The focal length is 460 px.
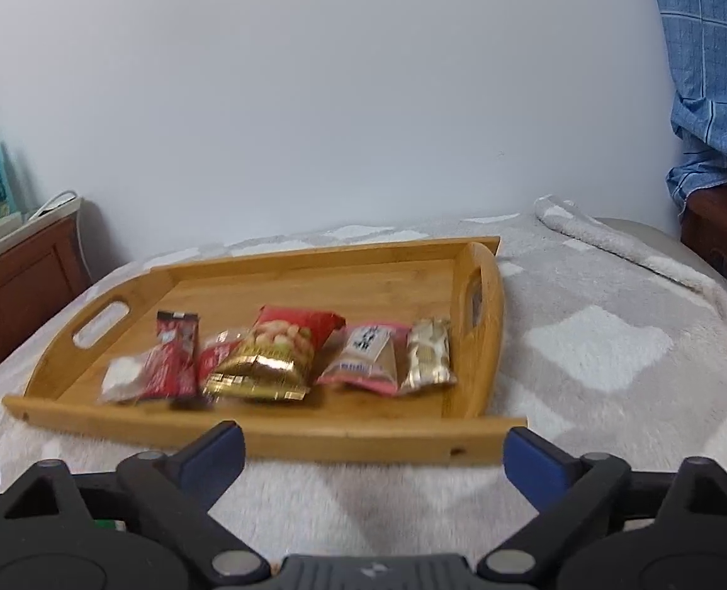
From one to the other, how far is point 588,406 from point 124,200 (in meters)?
0.76

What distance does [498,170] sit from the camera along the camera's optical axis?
0.62 m

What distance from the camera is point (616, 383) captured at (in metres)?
0.25

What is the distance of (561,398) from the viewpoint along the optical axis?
247 millimetres

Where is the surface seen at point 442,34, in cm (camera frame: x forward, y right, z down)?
(54.4, 10.2, -34.5)

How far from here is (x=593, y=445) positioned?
211 millimetres

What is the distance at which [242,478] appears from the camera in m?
0.23

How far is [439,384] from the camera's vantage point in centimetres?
26.2

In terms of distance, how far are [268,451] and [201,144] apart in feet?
1.85

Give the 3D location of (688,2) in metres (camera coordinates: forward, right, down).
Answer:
(0.388, 0.396, -0.369)

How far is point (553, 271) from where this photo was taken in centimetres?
40.4

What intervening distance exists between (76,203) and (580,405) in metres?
0.80

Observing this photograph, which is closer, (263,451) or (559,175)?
(263,451)

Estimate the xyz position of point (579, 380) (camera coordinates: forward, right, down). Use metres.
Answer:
(0.260, 0.131, 0.051)

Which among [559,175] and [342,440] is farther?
[559,175]

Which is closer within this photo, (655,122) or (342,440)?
(342,440)

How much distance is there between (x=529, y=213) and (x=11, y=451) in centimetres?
65.0

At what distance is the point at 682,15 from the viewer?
0.40m

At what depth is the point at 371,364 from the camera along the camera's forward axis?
26.2cm

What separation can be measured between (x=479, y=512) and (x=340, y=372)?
0.11 metres

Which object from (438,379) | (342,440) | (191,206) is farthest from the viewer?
(191,206)

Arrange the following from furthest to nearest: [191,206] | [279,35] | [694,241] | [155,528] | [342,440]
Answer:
[191,206]
[279,35]
[694,241]
[342,440]
[155,528]

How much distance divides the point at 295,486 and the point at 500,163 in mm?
529
